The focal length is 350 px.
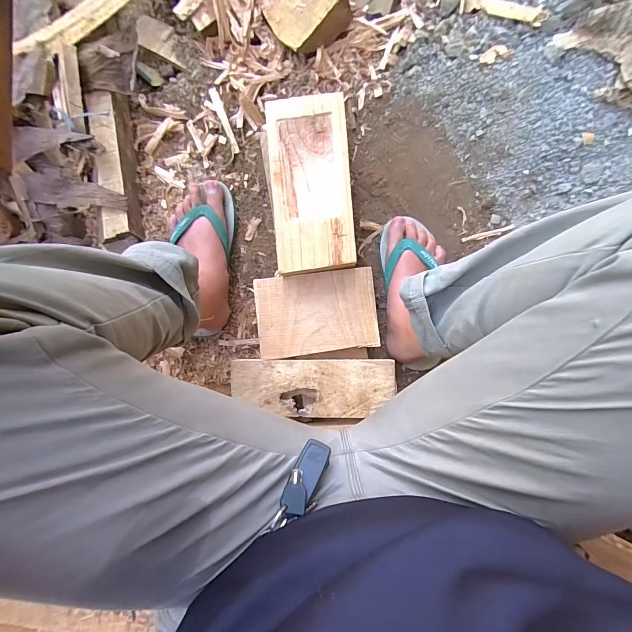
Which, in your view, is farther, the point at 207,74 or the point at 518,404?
the point at 207,74

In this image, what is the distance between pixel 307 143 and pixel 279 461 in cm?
45.9

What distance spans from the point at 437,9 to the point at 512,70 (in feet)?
0.551

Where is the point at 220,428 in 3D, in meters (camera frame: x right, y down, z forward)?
(-0.087, 0.102, 0.320)

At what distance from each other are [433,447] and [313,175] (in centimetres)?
43.0

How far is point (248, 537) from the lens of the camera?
1.027 ft

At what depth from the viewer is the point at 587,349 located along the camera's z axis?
9.77 inches

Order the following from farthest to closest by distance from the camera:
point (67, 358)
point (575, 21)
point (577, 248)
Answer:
point (575, 21), point (577, 248), point (67, 358)

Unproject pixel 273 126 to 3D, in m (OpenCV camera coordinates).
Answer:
(-0.063, -0.282, 0.526)

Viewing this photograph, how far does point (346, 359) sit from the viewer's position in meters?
0.567

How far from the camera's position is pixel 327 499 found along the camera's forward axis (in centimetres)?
34.9

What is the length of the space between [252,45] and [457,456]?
693mm

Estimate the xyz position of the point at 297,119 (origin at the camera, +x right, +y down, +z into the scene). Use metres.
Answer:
(-0.027, -0.295, 0.531)

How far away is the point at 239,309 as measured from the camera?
64.3cm

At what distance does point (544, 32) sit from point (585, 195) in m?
0.269

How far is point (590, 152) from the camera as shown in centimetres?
56.4

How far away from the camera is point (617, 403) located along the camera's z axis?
9.38 inches

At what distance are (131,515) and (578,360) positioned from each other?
13.06 inches

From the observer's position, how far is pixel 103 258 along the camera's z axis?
0.378 m

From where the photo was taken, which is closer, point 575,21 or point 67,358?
point 67,358

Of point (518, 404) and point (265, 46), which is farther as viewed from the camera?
point (265, 46)

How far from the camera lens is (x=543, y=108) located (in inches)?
22.10

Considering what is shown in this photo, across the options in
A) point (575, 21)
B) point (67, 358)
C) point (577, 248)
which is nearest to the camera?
point (67, 358)
